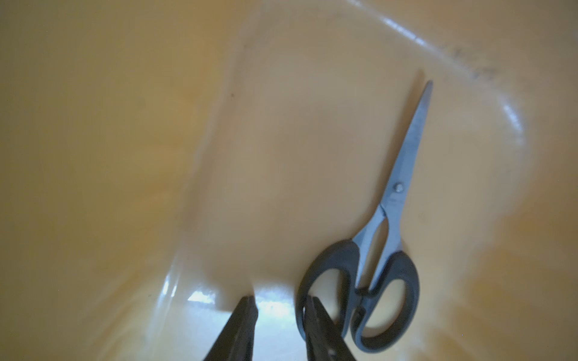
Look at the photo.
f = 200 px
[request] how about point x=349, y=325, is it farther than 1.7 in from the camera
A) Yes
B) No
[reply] A) Yes
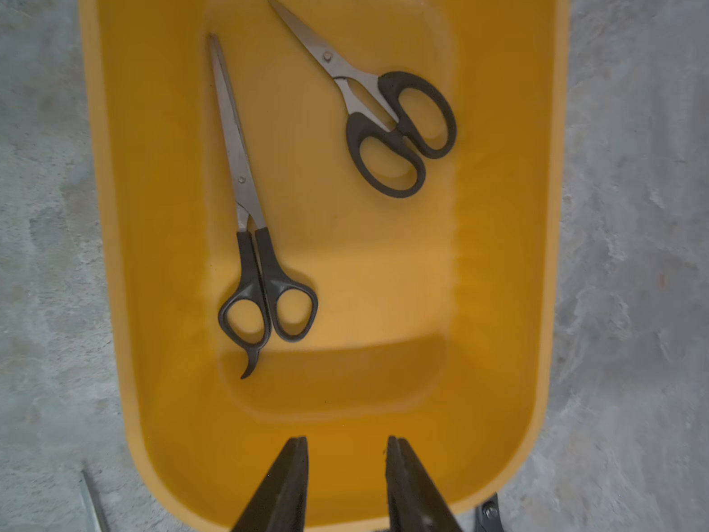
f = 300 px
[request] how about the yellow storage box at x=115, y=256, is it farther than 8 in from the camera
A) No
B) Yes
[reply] A) No
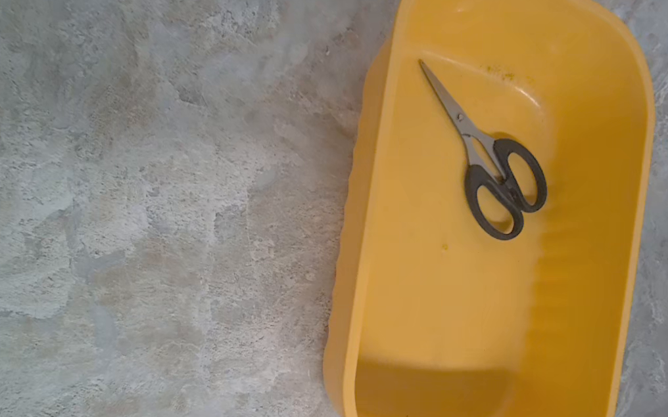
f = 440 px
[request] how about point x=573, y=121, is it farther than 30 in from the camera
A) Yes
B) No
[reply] B) No
